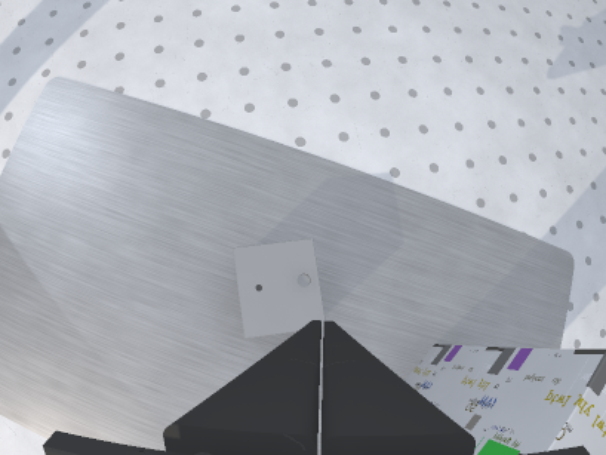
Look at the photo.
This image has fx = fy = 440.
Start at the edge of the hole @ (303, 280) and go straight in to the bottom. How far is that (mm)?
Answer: 4
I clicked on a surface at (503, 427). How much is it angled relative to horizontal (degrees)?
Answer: 90
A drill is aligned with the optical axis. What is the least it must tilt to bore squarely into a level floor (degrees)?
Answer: 14
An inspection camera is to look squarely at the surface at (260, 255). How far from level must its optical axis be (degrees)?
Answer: 90
